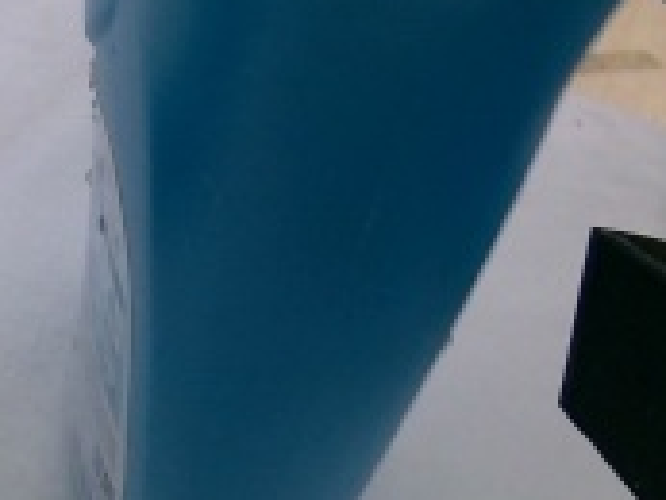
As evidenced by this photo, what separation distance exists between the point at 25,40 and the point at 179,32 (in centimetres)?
22.4

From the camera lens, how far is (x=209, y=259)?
84mm

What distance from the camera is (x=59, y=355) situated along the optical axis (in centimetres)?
19.8

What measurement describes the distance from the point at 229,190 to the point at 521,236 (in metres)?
0.20

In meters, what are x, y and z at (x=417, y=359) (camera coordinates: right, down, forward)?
(0.009, 0.013, 0.102)

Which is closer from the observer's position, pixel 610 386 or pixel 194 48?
pixel 194 48

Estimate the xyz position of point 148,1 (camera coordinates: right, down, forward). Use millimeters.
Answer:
(-15, -21, 68)

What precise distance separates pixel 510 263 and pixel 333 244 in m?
0.18

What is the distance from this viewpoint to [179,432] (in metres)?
0.11

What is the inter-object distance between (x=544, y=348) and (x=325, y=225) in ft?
0.57

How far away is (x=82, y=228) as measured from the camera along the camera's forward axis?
0.731ft

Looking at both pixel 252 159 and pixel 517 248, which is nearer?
pixel 252 159

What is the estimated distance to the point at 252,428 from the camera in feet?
0.34

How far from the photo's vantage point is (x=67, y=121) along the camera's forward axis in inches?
9.76

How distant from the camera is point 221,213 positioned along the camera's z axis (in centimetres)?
7.9

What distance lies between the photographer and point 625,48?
1.280ft

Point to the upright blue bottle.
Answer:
[279, 182]

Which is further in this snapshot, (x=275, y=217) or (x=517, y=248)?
(x=517, y=248)
